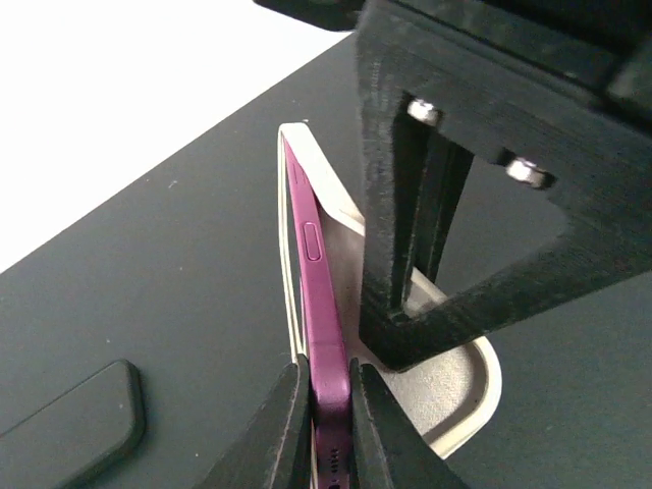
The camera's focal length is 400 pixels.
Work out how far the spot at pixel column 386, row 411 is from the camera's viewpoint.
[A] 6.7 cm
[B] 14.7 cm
[A] 6.7 cm
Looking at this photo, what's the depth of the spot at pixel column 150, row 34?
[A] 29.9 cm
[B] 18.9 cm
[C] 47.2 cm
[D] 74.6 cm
[C] 47.2 cm
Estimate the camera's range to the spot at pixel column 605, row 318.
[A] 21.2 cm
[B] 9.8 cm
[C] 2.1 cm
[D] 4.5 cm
[A] 21.2 cm
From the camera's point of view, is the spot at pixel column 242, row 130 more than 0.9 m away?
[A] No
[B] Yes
[A] No
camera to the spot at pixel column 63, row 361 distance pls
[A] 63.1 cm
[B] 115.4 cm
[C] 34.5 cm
[C] 34.5 cm
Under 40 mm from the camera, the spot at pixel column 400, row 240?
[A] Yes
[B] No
[B] No
